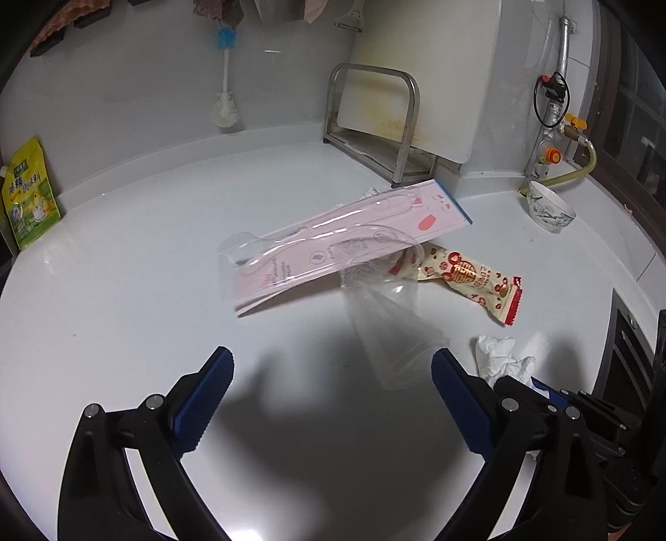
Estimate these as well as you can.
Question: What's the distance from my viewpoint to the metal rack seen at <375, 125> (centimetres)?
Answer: 33.4 centimetres

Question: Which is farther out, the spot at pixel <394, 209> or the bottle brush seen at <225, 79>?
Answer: the bottle brush seen at <225, 79>

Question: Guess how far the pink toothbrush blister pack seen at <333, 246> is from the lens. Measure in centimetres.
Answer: 16.8 centimetres

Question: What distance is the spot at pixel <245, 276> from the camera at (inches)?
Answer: 6.8 inches

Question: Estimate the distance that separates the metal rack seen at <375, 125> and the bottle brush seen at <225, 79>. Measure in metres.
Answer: 0.255 metres

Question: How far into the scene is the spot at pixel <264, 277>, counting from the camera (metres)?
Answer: 0.168 metres

